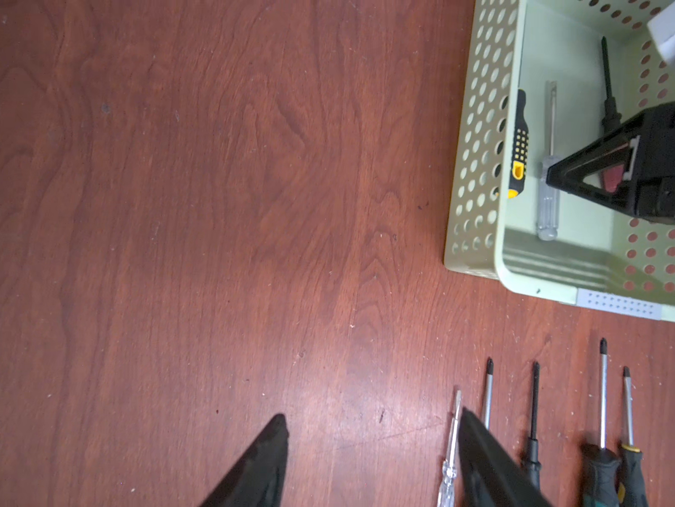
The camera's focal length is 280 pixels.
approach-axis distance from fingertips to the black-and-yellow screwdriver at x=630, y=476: 9.4 cm
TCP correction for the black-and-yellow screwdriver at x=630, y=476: Right by 25.0 cm, down by 21.8 cm
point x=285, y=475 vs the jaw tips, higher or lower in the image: Lower
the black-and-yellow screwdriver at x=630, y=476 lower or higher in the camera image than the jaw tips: Lower
